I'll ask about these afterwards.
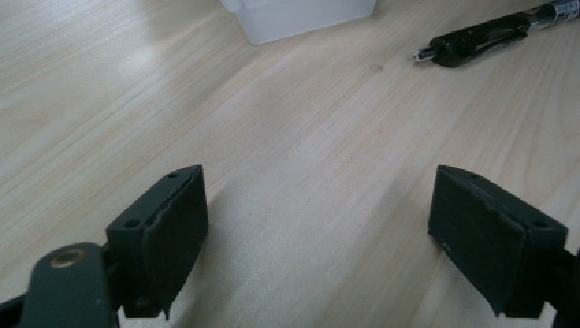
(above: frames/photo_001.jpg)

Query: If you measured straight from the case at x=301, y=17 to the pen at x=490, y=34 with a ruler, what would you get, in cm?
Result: I'd say 9.3 centimetres.
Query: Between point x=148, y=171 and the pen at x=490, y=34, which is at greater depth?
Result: My answer is the pen at x=490, y=34.
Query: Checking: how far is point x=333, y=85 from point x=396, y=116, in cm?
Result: Looks like 3.1 centimetres.
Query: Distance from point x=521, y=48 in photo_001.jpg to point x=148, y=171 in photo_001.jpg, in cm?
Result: approx 18.5 centimetres
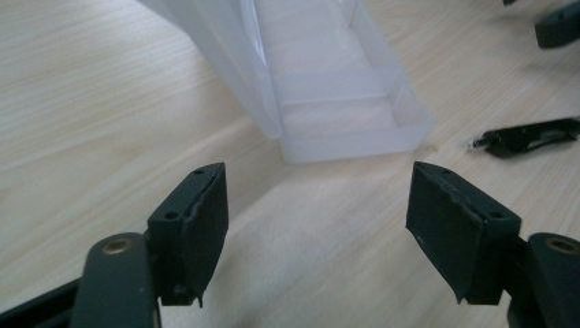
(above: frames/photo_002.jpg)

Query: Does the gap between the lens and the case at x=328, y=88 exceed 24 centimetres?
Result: No.
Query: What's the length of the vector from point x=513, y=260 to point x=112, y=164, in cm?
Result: That's roughly 15.3 centimetres.
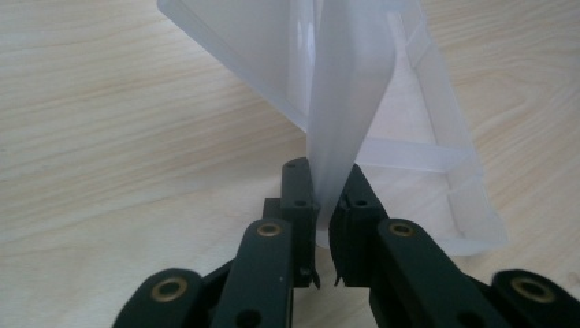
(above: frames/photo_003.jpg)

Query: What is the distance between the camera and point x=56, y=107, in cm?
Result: Point x=56, y=107 sits about 13.1 centimetres away.
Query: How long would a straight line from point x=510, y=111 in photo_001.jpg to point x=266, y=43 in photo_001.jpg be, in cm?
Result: They're about 11.7 centimetres apart.
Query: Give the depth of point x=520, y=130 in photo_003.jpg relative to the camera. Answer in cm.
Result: 17.5 centimetres.
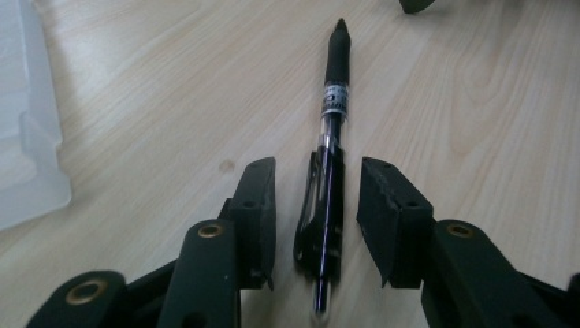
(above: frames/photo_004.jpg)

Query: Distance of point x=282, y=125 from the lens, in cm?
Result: Roughly 13.4 centimetres from the viewpoint.
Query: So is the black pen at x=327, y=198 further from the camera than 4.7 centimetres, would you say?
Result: Yes.
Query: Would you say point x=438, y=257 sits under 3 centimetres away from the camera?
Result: No.
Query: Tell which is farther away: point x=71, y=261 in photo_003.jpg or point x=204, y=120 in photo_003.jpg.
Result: Point x=204, y=120 in photo_003.jpg is the more distant one.
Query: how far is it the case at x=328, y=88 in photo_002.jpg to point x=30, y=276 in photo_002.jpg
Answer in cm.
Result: About 16.2 centimetres apart.
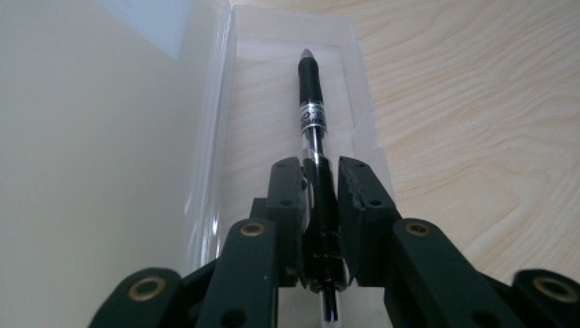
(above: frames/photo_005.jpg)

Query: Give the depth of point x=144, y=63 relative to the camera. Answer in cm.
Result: Approximately 16.2 centimetres.
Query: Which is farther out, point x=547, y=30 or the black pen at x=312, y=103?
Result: That's point x=547, y=30.
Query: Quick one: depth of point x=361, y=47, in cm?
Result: The depth is 20.1 centimetres.
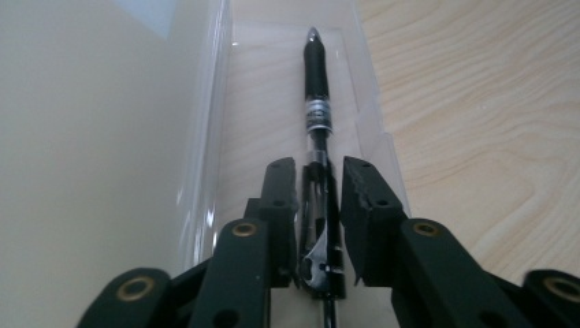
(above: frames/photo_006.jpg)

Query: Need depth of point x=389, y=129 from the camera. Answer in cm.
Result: Estimated at 15.0 centimetres.
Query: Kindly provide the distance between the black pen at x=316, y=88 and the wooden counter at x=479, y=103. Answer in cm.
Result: It comes to 10.6 centimetres.
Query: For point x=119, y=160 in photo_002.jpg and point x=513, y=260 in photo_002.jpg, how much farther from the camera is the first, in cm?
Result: Depth difference is 7.5 centimetres.
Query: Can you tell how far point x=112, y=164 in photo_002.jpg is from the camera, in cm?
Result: About 13.9 centimetres from the camera.
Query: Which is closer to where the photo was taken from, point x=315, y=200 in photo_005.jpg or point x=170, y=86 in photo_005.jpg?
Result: The closer one is point x=315, y=200 in photo_005.jpg.
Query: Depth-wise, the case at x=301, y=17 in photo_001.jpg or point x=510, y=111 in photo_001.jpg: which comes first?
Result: Point x=510, y=111 in photo_001.jpg, it seems.
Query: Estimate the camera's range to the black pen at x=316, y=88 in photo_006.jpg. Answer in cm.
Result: About 12.9 centimetres from the camera.
